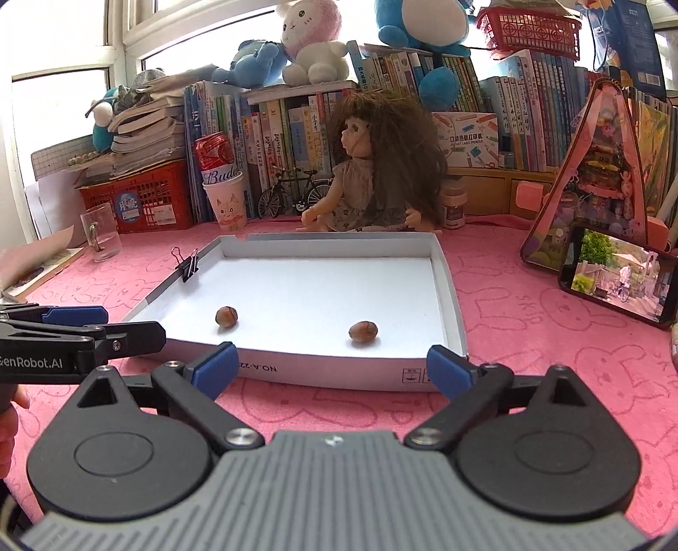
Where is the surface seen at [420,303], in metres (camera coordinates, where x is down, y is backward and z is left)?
(0.034, -0.307, -0.086)

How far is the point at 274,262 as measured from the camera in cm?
41.6

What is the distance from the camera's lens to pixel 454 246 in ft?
1.40

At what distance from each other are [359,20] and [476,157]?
15.70 inches

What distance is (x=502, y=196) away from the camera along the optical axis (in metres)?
0.48

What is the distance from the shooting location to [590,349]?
0.21 meters

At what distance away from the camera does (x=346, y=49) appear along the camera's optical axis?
49.6cm

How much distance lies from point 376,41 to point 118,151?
59.7cm

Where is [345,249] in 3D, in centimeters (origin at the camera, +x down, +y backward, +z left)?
(-2.6, -41.0, -1.4)

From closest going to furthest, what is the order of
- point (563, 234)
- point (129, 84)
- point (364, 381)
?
1. point (364, 381)
2. point (563, 234)
3. point (129, 84)

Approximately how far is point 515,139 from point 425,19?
0.27 meters

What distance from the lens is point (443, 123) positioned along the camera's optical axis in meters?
0.47

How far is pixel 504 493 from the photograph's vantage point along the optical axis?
0.04 meters

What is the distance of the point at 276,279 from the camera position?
376mm

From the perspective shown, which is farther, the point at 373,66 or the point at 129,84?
the point at 129,84

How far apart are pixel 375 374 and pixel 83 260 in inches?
26.02

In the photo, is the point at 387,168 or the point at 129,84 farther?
the point at 129,84

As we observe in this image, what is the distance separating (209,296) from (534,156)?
0.56 metres

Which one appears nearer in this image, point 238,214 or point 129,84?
point 238,214

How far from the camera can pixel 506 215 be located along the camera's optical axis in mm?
482

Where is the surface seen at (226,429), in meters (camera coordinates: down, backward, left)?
(0.034, -0.058, 0.023)

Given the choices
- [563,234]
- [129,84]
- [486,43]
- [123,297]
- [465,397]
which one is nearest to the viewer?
[465,397]
